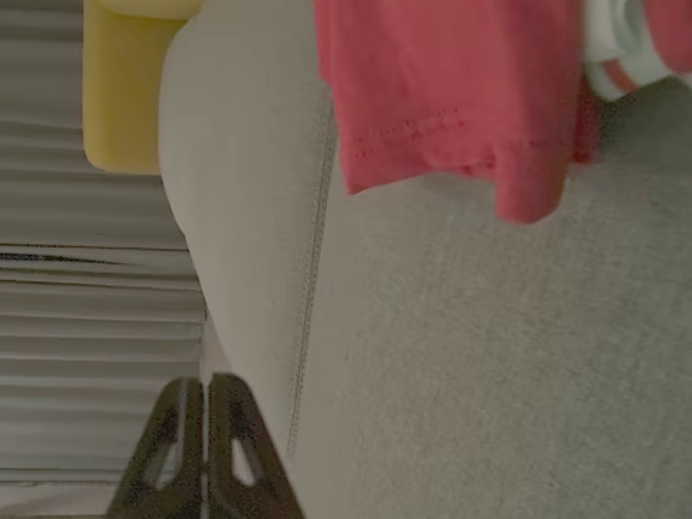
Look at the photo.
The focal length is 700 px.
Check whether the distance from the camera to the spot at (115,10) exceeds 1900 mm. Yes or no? yes
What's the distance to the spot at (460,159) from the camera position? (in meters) 0.217 m.
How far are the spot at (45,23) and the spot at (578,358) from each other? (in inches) Somewhere around 143.3 in.
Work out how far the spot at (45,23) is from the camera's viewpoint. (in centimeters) Its depth is about 328.5 cm.
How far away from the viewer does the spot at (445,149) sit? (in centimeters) Roughly 22.1 cm.
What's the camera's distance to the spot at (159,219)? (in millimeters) 3645 mm.
